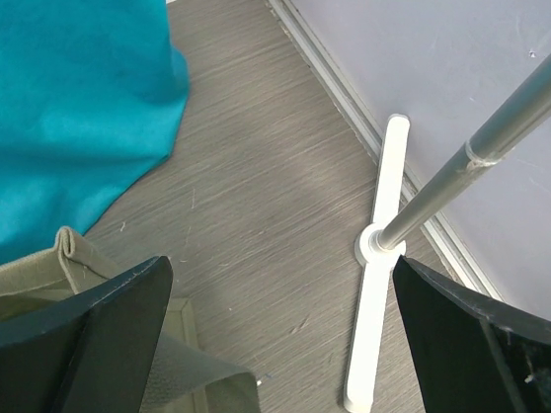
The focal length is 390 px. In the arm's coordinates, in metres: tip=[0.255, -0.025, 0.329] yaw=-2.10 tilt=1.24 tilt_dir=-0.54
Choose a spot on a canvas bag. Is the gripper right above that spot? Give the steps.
Canvas bag: pixel (14, 289)
Spot straight below the gripper: (276, 333)
Error right in the image ≈ -0.131 m
Error up in the image ≈ -0.001 m
Image right, in the arm's axes = (cos(yaw), sin(yaw)) = (cos(-2.10), sin(-2.10)) = (-0.505, -0.863)
Image up, in the arm's axes = (-sin(yaw), cos(yaw)) = (0.863, -0.505)
Move = error right × image right + error up × image up = -0.131 × (-0.505, -0.863) + (-0.001) × (0.863, -0.505) = (0.065, 0.114) m
Goal = tip + move = (0.255, -0.025) + (0.065, 0.114) = (0.320, 0.089) m
Length of the move = √(0.065² + 0.114²) = 0.131 m
Lined up (within 0.02 m)? 0.131 ≥ 0.02, so no
